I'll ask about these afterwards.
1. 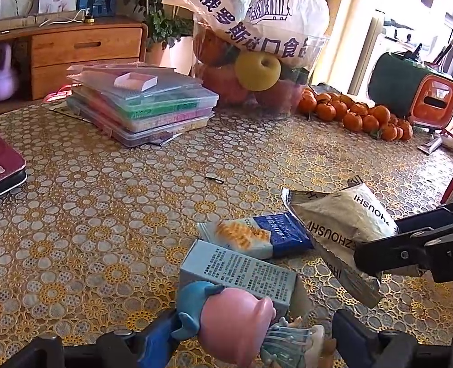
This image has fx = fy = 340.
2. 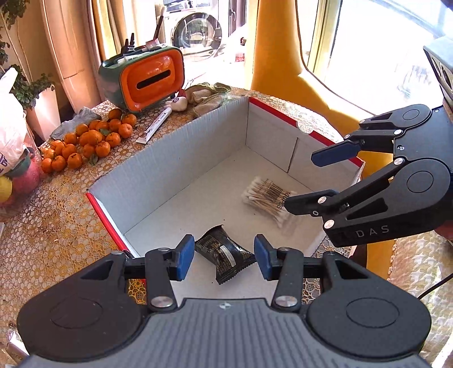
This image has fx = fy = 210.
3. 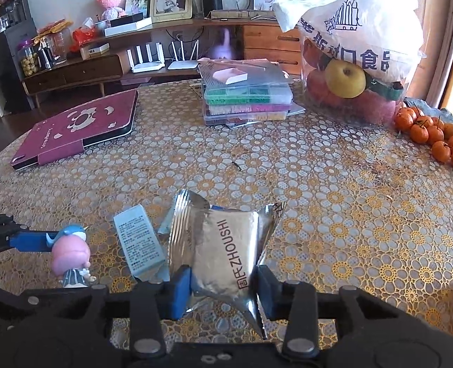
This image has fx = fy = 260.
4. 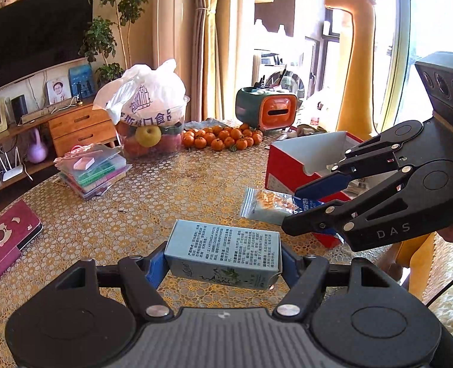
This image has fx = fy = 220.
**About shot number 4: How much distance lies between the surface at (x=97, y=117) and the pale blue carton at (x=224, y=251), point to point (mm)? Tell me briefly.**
Around 1634 mm, point to point.

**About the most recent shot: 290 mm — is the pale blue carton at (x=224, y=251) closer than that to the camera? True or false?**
true

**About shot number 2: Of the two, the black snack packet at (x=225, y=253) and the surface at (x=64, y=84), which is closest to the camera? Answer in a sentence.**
The black snack packet at (x=225, y=253) sits closer.

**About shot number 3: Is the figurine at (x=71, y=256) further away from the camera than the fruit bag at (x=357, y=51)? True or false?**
false

